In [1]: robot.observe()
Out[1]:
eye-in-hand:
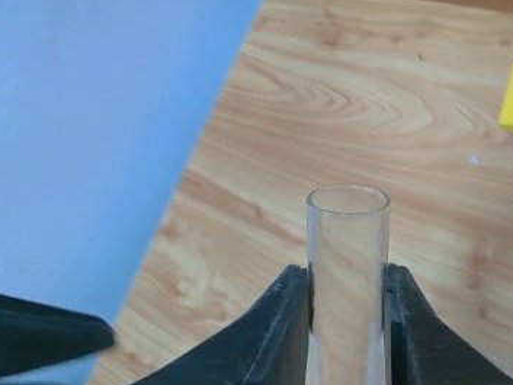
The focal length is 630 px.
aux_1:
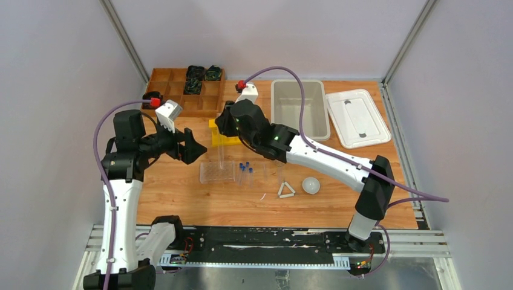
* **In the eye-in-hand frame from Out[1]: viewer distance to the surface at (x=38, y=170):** 60 centimetres.
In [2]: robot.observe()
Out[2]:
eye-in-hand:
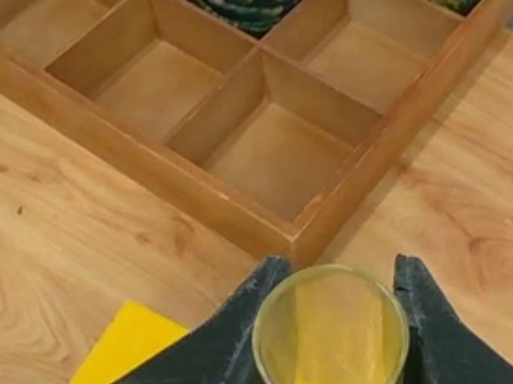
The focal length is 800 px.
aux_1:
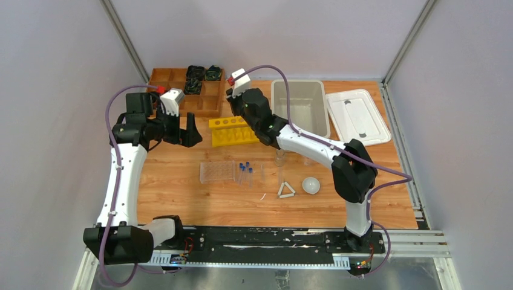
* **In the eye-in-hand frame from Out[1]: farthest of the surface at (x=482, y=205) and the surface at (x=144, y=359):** The surface at (x=144, y=359).
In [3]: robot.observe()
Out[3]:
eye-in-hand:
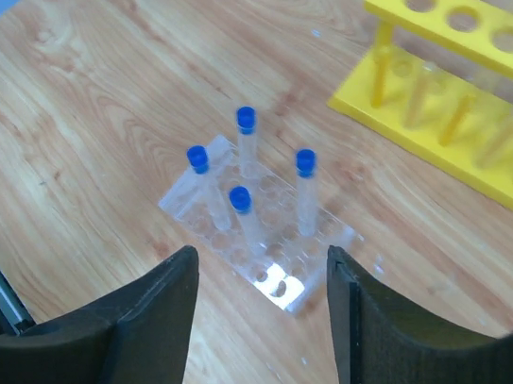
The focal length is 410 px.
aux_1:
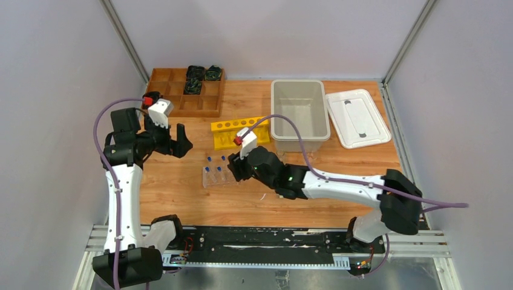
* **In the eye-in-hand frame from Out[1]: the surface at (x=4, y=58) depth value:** 56 centimetres.
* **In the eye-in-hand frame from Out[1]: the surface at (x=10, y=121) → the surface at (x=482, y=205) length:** 40 centimetres.
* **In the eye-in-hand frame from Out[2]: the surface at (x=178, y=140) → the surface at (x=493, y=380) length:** 35 centimetres.
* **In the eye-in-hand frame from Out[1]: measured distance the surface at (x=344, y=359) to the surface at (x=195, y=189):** 47 centimetres.
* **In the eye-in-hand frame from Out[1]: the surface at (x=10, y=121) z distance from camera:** 57 centimetres.
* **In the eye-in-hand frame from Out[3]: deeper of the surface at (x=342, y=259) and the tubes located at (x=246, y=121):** The tubes located at (x=246, y=121).
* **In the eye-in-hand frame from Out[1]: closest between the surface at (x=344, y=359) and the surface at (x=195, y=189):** The surface at (x=344, y=359).
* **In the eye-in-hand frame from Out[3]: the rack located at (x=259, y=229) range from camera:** 31 centimetres.
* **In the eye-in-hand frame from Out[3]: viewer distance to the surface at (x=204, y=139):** 37 centimetres.
